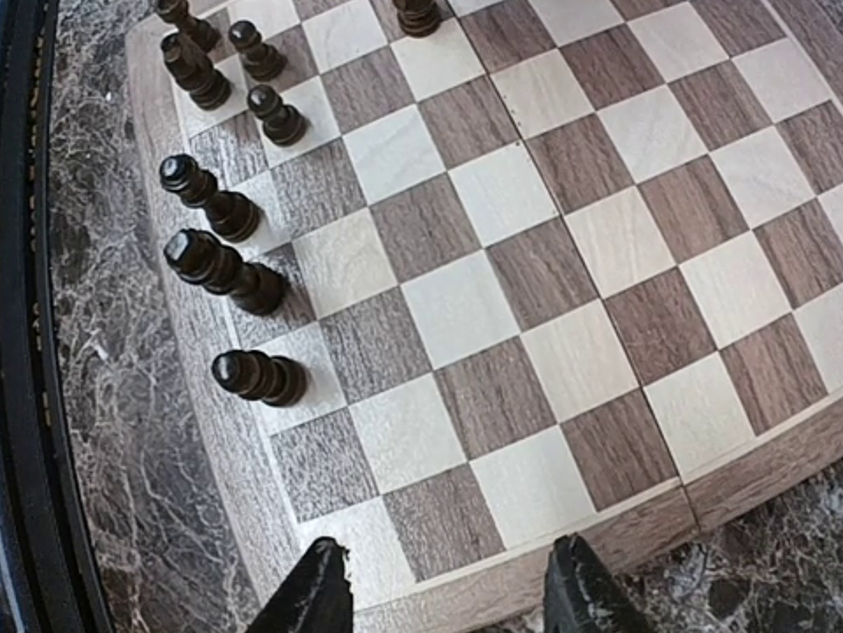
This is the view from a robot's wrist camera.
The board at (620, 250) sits 0.124 m from the gripper's fingertips.
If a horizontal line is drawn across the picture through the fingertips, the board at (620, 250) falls above it.
